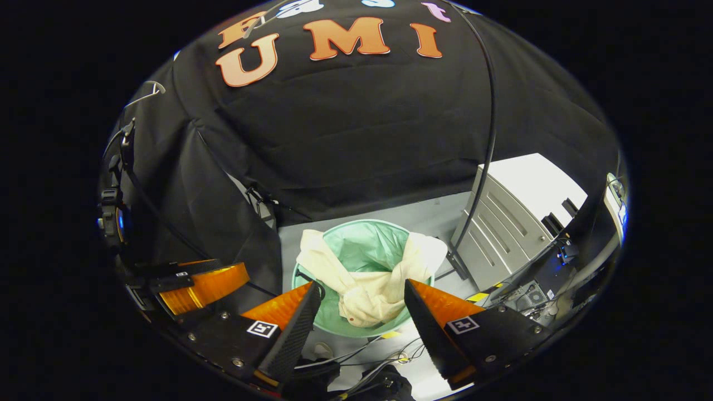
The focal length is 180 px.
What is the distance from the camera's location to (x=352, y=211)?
1052mm

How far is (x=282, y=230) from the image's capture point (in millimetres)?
1125

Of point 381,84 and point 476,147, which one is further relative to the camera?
point 476,147

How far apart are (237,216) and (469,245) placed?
43.95 inches

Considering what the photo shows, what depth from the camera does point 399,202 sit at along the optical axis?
41.26 inches

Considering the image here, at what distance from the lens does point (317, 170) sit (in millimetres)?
855

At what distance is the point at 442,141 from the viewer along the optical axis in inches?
32.36

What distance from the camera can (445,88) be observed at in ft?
2.045

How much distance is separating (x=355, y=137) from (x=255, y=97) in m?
0.524

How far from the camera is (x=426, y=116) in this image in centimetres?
72.2

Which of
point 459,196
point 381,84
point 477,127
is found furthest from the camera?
point 459,196

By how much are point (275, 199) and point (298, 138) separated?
1.396ft

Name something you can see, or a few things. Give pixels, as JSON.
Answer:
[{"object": "clothes", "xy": [373, 284]}, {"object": "hamper", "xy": [334, 329]}]

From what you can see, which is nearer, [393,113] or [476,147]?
[393,113]

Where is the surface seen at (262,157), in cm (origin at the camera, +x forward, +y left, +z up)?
(79.4, 48.9, 27.6)

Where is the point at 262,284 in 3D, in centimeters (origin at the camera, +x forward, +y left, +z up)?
(77.2, 51.2, -48.6)

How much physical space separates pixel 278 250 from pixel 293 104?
93.2cm

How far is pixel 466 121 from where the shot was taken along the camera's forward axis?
751mm
